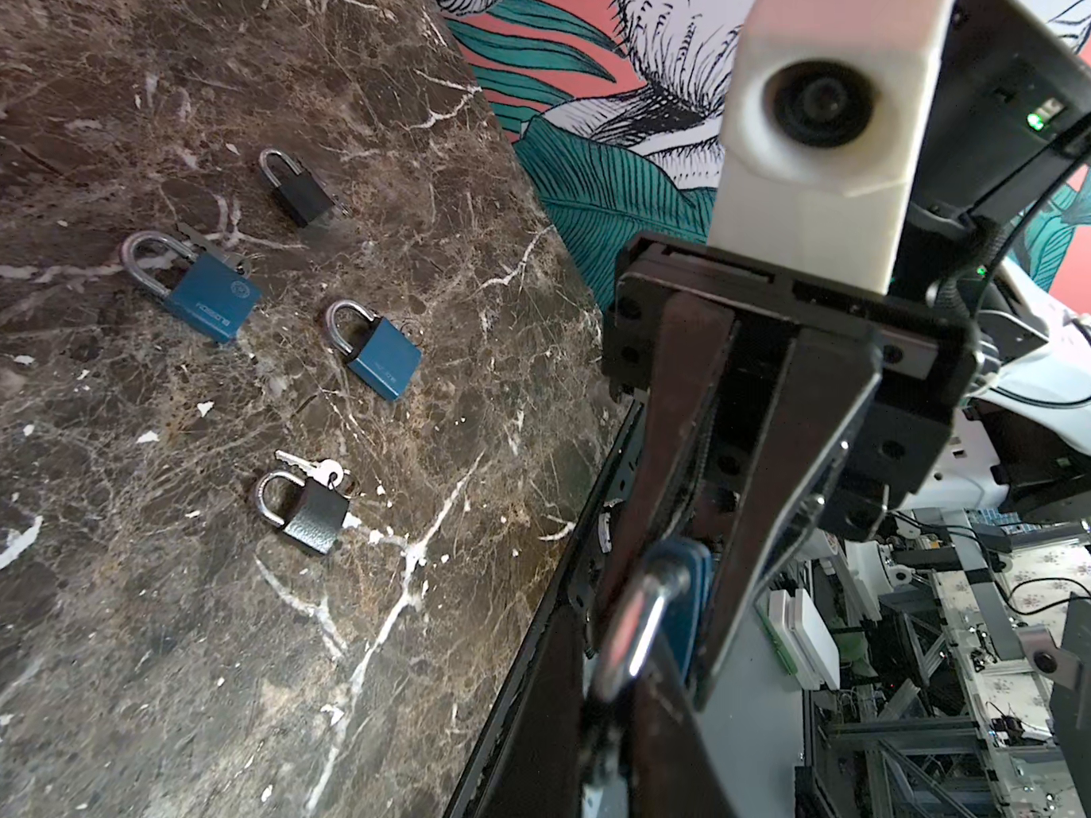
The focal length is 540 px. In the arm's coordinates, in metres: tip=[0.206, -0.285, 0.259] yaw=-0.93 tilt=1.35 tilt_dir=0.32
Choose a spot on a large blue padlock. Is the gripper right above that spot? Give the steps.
Large blue padlock: at (206, 292)
Where the gripper would land: (55, 752)
Gap right in the image ≈ -0.039 m (measured in the arm's xy plane; from this camera angle, the point appears right of the landing spot)
Gap up in the image ≈ 0.184 m
Image right, in the arm's axes = (cos(yaw), sin(yaw)) = (cos(-0.93), sin(-0.93)) = (0.598, -0.802)
Image up, in the arm's axes = (-sin(yaw), cos(yaw)) = (0.802, 0.598)
Move = gap right · image right + gap up · image up = -0.039 · (0.598, -0.802) + 0.184 · (0.802, 0.598) = (0.124, 0.141) m
New position = tip + move = (0.206, -0.285) + (0.124, 0.141) = (0.330, -0.144) m
Length of the move = √(0.124² + 0.141²) = 0.188 m
Lined up (within 0.02 m)? 0.188 ≥ 0.02, so no
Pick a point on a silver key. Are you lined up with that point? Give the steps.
Silver key: at (313, 467)
Where the gripper would land: (55, 752)
Gap right in the image ≈ 0.053 m
Gap up in the image ≈ 0.131 m
Image right, in the arm's axes = (cos(yaw), sin(yaw)) = (cos(-0.93), sin(-0.93)) = (0.598, -0.802)
Image up, in the arm's axes = (-sin(yaw), cos(yaw)) = (0.802, 0.598)
Move = gap right · image right + gap up · image up = 0.053 · (0.598, -0.802) + 0.131 · (0.802, 0.598) = (0.137, 0.036) m
New position = tip + move = (0.206, -0.285) + (0.137, 0.036) = (0.343, -0.249) m
Length of the move = √(0.137² + 0.036²) = 0.142 m
Lined up (within 0.02 m)? 0.142 ≥ 0.02, so no
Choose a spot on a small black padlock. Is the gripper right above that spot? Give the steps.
Small black padlock: at (299, 188)
Where the gripper would land: (55, 752)
Gap right in the image ≈ -0.026 m (measured in the arm's xy plane; from this camera angle, the point appears right of the landing spot)
Gap up in the image ≈ 0.289 m
Image right, in the arm's axes = (cos(yaw), sin(yaw)) = (cos(-0.93), sin(-0.93)) = (0.598, -0.802)
Image up, in the arm's axes = (-sin(yaw), cos(yaw)) = (0.802, 0.598)
Move = gap right · image right + gap up · image up = -0.026 · (0.598, -0.802) + 0.289 · (0.802, 0.598) = (0.216, 0.194) m
New position = tip + move = (0.206, -0.285) + (0.216, 0.194) = (0.422, -0.091) m
Length of the move = √(0.216² + 0.194²) = 0.290 m
Lined up (within 0.02 m)? 0.290 ≥ 0.02, so no
